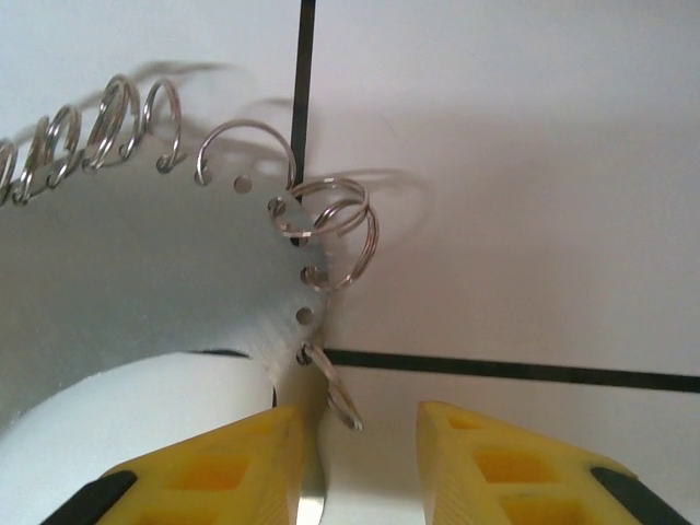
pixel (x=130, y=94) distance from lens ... 114 millimetres
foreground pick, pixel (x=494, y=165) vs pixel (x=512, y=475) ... pixel (x=512, y=475)
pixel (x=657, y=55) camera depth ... 102 millimetres
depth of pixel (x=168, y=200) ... 112 millimetres
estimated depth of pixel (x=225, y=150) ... 111 millimetres
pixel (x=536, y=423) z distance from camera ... 101 millimetres
